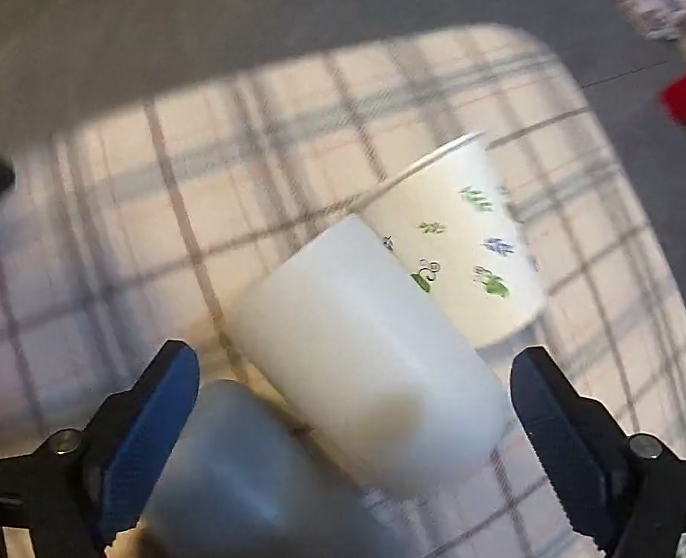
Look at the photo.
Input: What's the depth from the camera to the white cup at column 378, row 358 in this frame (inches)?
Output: 5.9 inches.
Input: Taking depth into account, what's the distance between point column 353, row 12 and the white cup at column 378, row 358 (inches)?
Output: 37.1 inches.
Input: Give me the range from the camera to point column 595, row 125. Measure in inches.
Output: 11.1 inches.
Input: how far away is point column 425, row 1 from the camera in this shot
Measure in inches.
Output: 36.6 inches.
